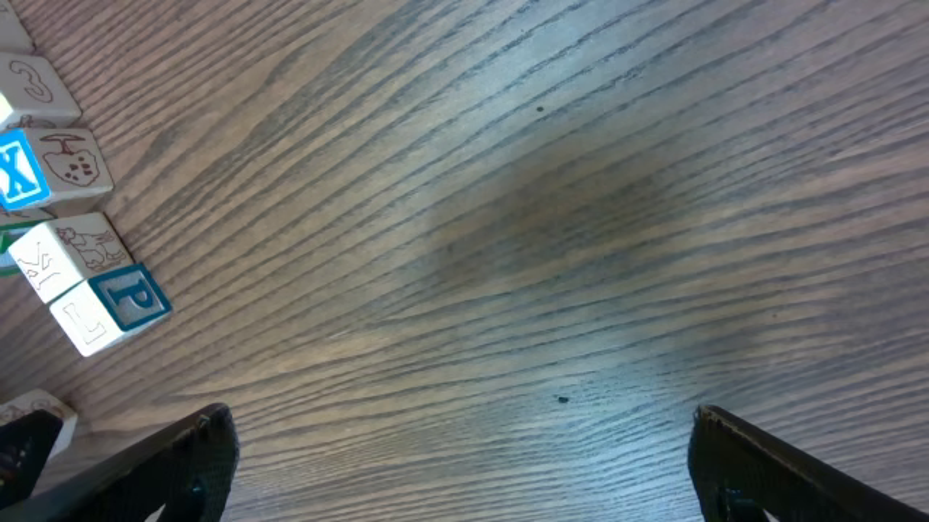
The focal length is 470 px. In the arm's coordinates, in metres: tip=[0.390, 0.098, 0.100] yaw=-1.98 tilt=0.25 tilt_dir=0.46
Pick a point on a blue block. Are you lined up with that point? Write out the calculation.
Blue block: pixel (23, 186)
Going straight down, the gripper lands at: (511, 277)
Gap right in the picture ≈ -0.209 m
Gap up in the picture ≈ 0.036 m
Picture right, in the arm's axes = (cos(yaw), sin(yaw)) = (cos(-1.98), sin(-1.98)) = (-0.398, -0.917)
Picture up, in the arm's axes = (-sin(yaw), cos(yaw)) = (0.917, -0.398)
Move = gap right × picture right + gap up × picture up = -0.209 × (-0.398, -0.917) + 0.036 × (0.917, -0.398) = (0.116, 0.177) m
Target = tip + move = (0.390, 0.098) + (0.116, 0.177) = (0.506, 0.275) m
Length of the move = √(0.116² + 0.177²) = 0.212 m
Lined up (within 0.02 m)? 0.212 ≥ 0.02, so no
